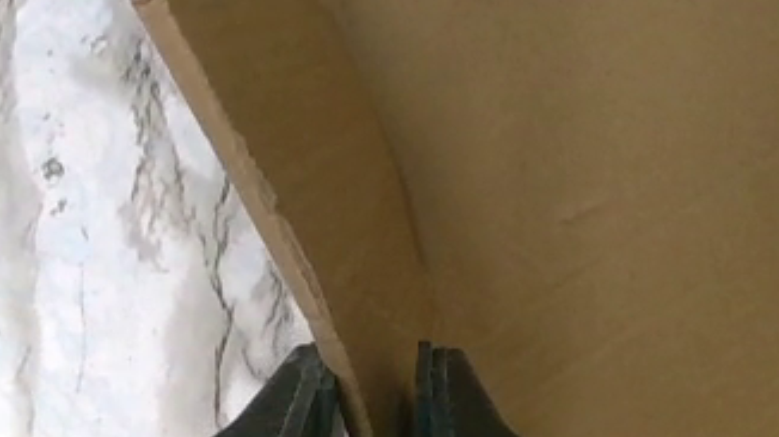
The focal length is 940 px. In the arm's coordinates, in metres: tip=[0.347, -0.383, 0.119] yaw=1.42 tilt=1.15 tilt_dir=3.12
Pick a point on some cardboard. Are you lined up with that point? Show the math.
Cardboard: pixel (722, 84)
Spot straight below the gripper: (383, 371)
Error right in the image ≈ 0.057 m
Error up in the image ≈ 0.062 m
Image right, in the arm's axes = (cos(yaw), sin(yaw)) = (cos(1.42), sin(1.42)) = (0.150, 0.989)
Image up, in the arm's axes = (-sin(yaw), cos(yaw)) = (-0.989, 0.150)
Move = error right × image right + error up × image up = 0.057 × (0.150, 0.989) + 0.062 × (-0.989, 0.150) = (-0.053, 0.066) m
Target = tip + move = (0.347, -0.383) + (-0.053, 0.066) = (0.294, -0.317) m
Length of the move = √((-0.053)² + 0.066²) = 0.085 m
Lined up (within 0.02 m)? 0.085 ≥ 0.02, so no
